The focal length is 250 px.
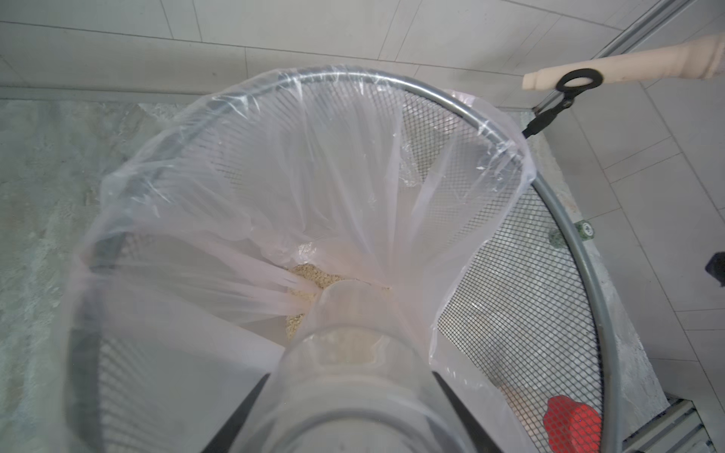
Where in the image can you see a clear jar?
(352,344)

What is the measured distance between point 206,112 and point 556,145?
0.93 m

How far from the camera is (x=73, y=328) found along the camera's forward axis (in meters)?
0.08

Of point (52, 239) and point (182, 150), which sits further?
point (52, 239)

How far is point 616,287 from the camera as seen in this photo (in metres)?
0.64

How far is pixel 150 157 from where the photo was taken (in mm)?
105

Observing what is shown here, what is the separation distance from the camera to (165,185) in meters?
0.11

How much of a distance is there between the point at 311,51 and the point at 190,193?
1.379 ft

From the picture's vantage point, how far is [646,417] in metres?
0.52

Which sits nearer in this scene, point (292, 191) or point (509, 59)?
point (292, 191)

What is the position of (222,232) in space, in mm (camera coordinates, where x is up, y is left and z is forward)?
(3, 74, 145)

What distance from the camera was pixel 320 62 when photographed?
0.46 metres

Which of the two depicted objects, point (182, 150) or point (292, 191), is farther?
point (292, 191)

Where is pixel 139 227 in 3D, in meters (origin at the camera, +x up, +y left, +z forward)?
(0.004, 0.085, 0.101)

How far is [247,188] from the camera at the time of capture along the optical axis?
0.507ft

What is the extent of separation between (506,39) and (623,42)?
0.28 m

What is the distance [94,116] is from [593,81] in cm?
74.9

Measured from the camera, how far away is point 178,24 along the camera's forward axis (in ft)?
1.17
